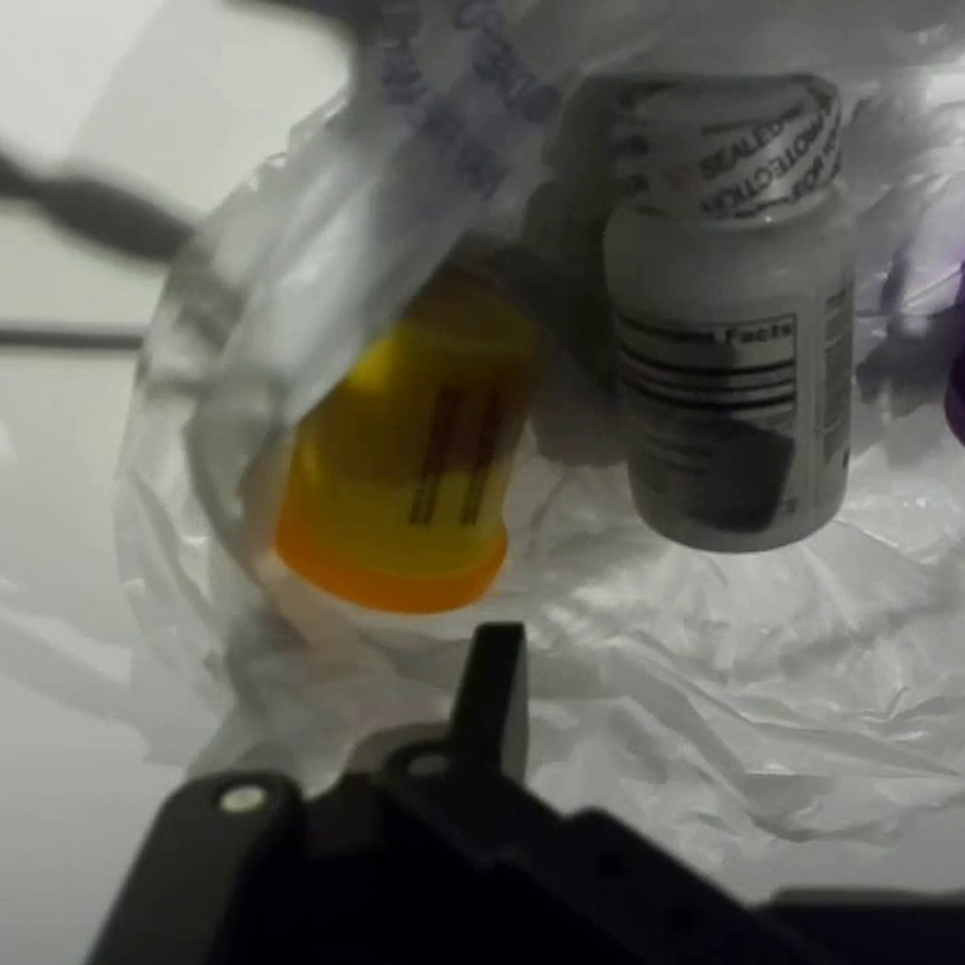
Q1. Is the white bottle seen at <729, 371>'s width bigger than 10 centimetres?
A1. No

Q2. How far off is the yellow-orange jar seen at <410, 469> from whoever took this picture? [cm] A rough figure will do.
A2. 20 centimetres

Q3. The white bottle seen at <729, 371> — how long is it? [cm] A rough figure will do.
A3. 9 centimetres

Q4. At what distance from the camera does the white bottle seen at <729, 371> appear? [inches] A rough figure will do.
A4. 7 inches

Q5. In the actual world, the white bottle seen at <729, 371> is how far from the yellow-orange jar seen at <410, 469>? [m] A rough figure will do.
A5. 0.06 metres

